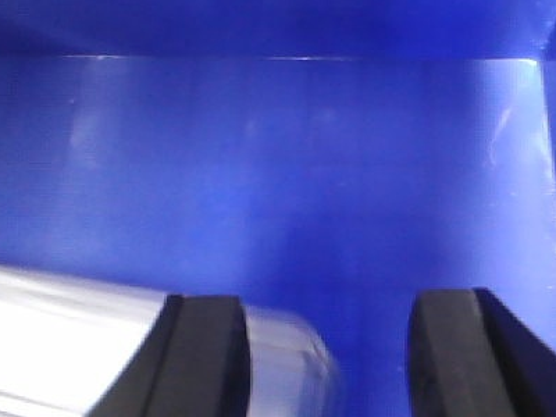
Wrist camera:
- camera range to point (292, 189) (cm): 33
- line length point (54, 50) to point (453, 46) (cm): 21
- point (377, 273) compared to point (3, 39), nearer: point (377, 273)
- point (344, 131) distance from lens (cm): 34
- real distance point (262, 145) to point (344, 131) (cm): 4
